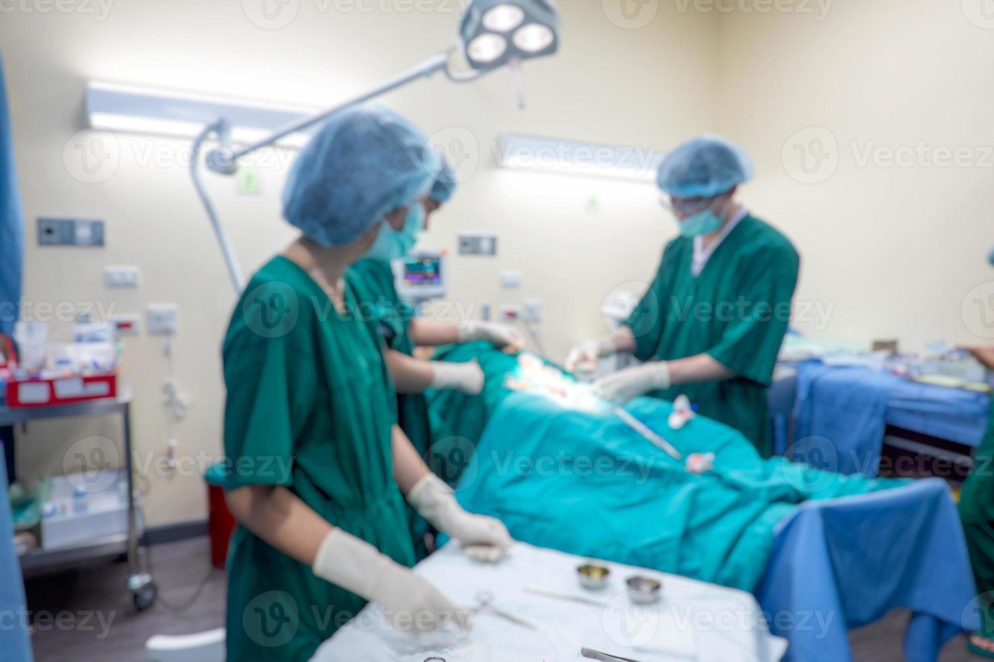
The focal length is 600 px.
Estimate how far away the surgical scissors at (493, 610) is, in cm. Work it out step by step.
Opposite edges: (469, 609), (536, 627)
Physical size parallel to the image plane ≈ 12.2 cm
Apparent size = √((536 - 469)² + (627 - 609)²) = 69 px
Depth = focal length · physical size / apparent size = 600 · 12.2 / 69 = 106.1 cm
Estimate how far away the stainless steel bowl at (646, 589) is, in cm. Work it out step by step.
Opposite edges: (626, 589), (662, 589)
Physical size parallel to the image plane ≈ 6.7 cm
Apparent size = 662 - 626 = 36 px
Depth = focal length · physical size / apparent size = 600 · 6.7 / 36 = 111.7 cm
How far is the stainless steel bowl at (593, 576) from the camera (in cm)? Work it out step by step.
Opposite edges: (576, 573), (610, 573)
Physical size parallel to the image plane ≈ 6.5 cm
Apparent size = 610 - 576 = 34 px
Depth = focal length · physical size / apparent size = 600 · 6.5 / 34 = 114.7 cm
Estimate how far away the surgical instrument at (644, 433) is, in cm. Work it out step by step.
Opposite edges: (613, 407), (681, 458)
Physical size parallel to the image plane ≈ 26.6 cm
Apparent size = √((681 - 613)² + (458 - 407)²) = 85 px
Depth = focal length · physical size / apparent size = 600 · 26.6 / 85 = 187.8 cm
